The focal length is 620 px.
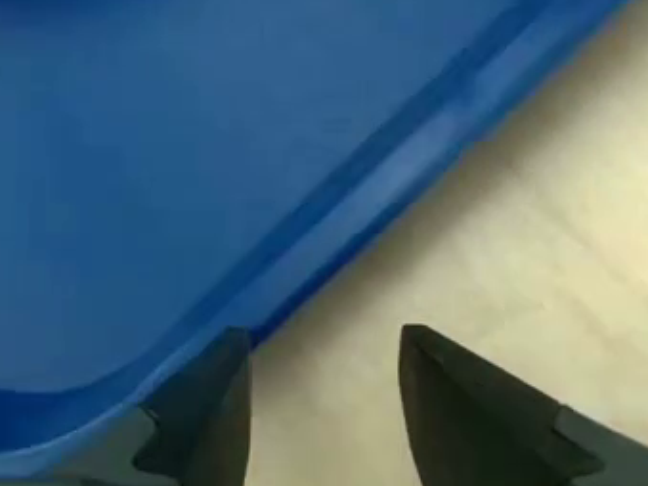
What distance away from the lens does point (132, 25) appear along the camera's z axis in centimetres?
15.5

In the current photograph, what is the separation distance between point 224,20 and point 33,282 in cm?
8.0

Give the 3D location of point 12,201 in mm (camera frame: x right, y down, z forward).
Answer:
(-81, -11, 154)

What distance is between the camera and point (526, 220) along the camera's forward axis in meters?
0.125

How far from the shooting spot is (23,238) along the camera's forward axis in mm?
151

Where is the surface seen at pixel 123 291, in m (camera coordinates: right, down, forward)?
(-0.047, 0.011, 0.142)

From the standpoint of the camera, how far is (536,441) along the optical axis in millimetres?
67

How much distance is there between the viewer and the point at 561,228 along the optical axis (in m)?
0.124

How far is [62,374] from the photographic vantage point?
0.142 m

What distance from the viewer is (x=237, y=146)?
14.1 centimetres

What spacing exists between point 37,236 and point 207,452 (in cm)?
10.6

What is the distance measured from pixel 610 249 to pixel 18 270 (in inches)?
5.26

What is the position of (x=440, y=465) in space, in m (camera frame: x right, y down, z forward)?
(0.016, 0.031, 0.088)

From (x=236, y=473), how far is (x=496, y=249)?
0.224 feet

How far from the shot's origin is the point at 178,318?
0.137 meters

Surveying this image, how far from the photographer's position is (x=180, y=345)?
0.131 m

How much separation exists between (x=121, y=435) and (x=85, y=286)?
0.089 metres

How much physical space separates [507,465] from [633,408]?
5.8cm
